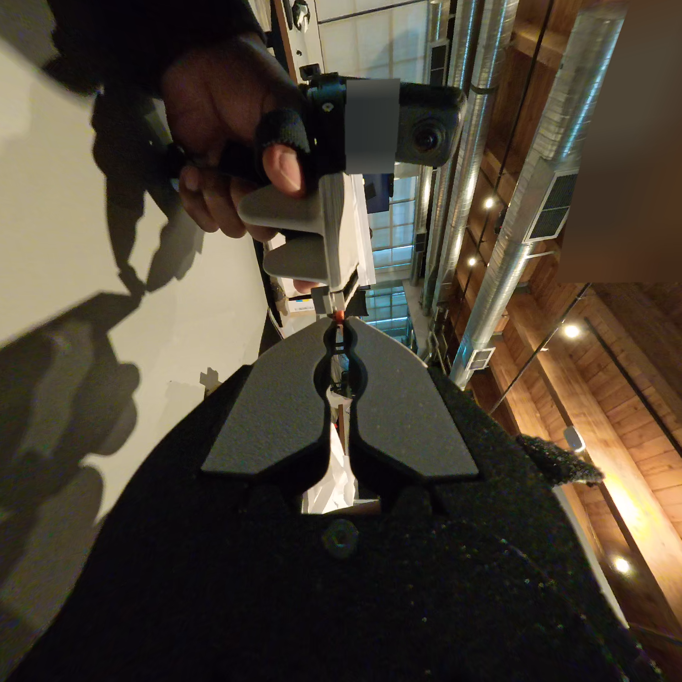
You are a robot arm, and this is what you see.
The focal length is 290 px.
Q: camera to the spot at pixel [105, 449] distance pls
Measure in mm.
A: Depth: 128 millimetres.
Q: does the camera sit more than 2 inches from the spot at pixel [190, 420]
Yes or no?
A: Yes.
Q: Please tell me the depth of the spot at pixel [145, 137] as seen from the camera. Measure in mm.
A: Maybe 181 millimetres.
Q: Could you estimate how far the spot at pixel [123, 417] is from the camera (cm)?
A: 14.0 centimetres, roughly.
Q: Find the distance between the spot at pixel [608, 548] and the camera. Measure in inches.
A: The depth is 132.5 inches.
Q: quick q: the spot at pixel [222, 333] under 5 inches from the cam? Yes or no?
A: No.
